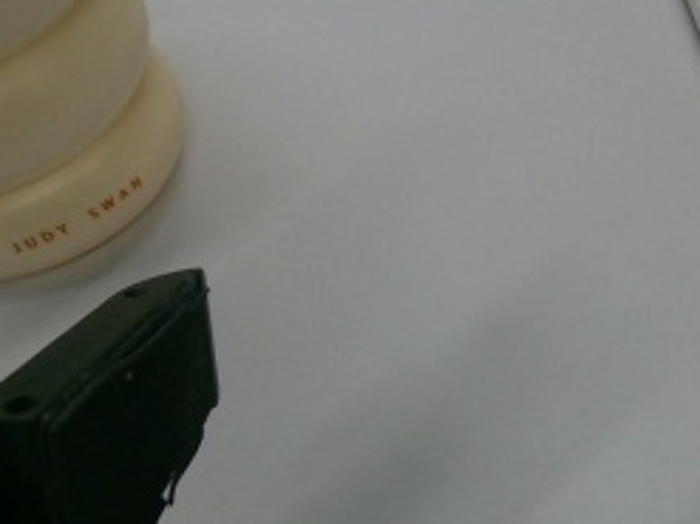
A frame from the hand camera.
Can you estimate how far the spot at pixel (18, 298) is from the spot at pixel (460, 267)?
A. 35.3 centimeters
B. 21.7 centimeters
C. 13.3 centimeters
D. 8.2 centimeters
C. 13.3 centimeters
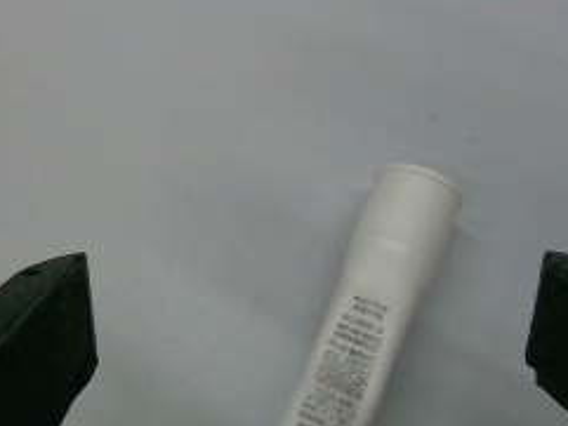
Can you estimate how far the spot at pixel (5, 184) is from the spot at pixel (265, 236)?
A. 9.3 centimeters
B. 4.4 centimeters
A. 9.3 centimeters
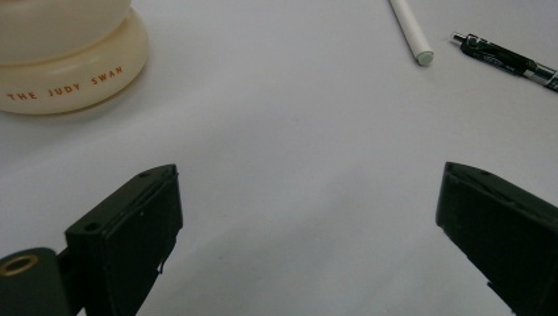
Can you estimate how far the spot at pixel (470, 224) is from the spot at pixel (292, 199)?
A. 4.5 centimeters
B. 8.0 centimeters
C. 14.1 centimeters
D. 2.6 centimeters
B. 8.0 centimeters
